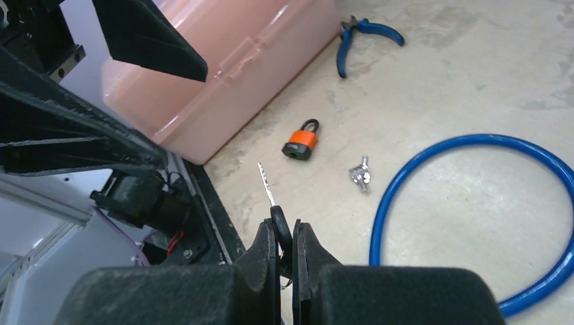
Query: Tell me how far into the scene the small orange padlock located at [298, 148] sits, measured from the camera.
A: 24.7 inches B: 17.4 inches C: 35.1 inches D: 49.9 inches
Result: B
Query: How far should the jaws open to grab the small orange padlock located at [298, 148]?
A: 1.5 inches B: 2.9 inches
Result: A
